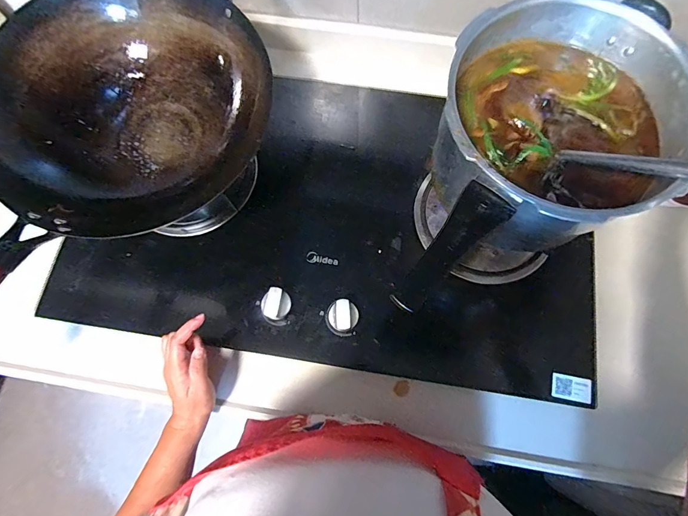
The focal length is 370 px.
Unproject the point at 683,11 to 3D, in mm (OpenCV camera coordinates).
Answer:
(438, -317, 467)

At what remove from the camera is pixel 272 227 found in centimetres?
53.4

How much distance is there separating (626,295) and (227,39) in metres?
0.638

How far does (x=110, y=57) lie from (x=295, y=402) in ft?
1.711

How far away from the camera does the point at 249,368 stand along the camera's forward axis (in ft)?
1.593

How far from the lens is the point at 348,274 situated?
0.515m

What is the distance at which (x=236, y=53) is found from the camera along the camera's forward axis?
483mm

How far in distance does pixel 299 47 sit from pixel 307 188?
9.98 inches

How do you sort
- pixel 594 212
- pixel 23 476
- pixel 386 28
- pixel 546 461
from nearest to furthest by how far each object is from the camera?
pixel 594 212, pixel 546 461, pixel 386 28, pixel 23 476

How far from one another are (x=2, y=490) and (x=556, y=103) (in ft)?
6.125

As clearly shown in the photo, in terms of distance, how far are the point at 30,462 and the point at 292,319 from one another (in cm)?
139.4

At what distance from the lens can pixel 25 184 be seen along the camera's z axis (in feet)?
1.341

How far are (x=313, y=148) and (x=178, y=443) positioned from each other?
42.5 cm

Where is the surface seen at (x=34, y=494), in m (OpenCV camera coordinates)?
(-1.015, 0.780, 1.227)

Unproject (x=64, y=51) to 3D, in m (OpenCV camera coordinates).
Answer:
(-0.350, -0.259, 0.481)

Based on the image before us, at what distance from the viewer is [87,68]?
50.3 centimetres

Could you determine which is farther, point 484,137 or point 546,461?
point 546,461

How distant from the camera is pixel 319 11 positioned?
1.917ft

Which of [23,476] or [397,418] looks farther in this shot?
[23,476]

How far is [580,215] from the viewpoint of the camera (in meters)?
0.296

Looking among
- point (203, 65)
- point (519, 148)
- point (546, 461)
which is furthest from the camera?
point (203, 65)

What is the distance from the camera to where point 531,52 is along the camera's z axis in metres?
0.396

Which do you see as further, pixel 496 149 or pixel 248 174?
pixel 248 174
